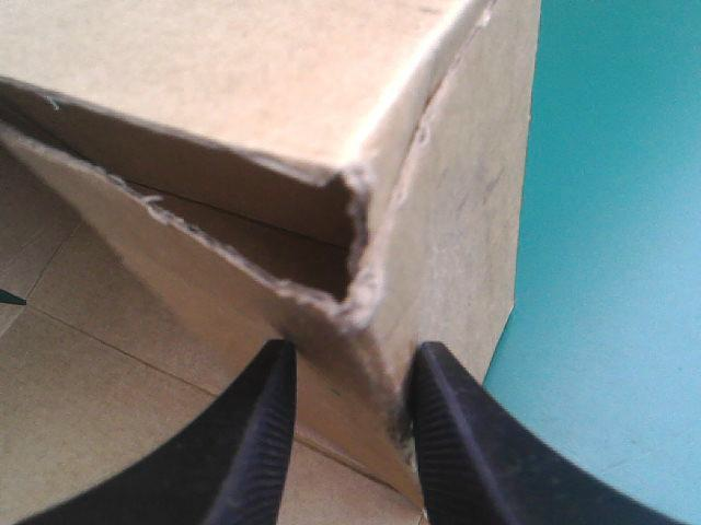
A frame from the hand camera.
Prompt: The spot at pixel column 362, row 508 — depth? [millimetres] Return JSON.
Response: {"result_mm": 221}

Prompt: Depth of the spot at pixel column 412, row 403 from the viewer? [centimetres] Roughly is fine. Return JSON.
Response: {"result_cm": 12}

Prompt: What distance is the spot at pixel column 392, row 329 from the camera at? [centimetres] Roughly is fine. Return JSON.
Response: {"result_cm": 10}

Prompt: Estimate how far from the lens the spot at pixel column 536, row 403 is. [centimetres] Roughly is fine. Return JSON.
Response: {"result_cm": 24}

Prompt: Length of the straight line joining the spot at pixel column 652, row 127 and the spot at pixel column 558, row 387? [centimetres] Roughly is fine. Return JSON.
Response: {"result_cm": 17}

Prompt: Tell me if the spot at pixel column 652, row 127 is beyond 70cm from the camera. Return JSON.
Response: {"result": false}

